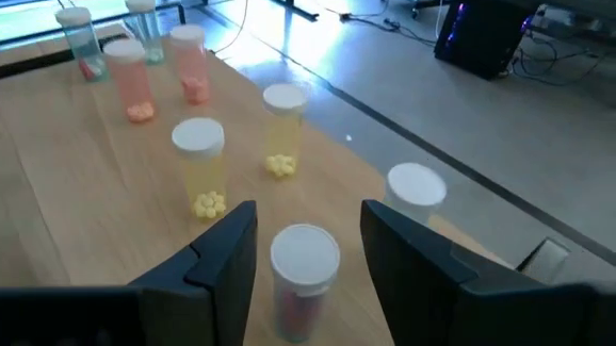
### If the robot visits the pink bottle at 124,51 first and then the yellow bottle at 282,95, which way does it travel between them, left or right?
right

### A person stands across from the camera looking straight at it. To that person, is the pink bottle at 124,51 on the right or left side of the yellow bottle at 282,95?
right

